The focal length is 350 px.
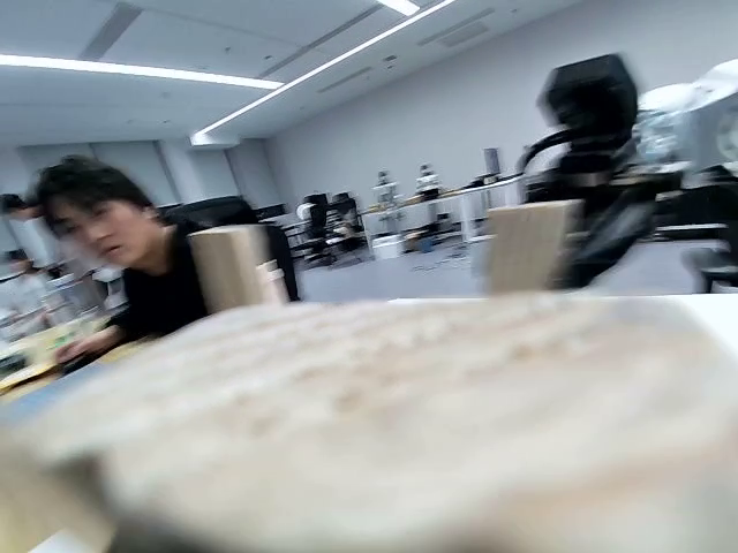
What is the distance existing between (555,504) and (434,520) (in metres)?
0.026

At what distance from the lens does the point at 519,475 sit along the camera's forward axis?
0.069 metres

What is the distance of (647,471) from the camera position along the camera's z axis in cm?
8.1

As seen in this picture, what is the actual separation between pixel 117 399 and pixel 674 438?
0.443 ft

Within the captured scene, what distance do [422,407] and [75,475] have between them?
7.2cm

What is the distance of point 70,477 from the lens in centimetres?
7.1

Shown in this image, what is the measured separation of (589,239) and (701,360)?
0.135 metres

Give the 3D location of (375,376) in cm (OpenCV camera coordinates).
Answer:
(-0.1, 1.5, 7.2)

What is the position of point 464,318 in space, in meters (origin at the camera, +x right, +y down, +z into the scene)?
(0.021, 0.004, 0.086)

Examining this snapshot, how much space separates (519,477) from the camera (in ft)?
0.249

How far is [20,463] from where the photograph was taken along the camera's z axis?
92mm

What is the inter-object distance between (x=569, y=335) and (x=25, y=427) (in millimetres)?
133

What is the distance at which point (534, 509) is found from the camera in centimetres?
7.4

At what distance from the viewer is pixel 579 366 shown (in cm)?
7.7

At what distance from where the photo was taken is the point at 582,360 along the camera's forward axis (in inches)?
3.12

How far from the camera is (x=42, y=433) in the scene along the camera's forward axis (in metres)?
0.077

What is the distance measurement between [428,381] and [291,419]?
0.029m

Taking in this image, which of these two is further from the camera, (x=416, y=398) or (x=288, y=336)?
(x=288, y=336)

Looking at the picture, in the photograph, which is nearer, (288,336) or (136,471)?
(136,471)

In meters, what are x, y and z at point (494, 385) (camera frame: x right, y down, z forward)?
(0.022, 0.016, 0.068)
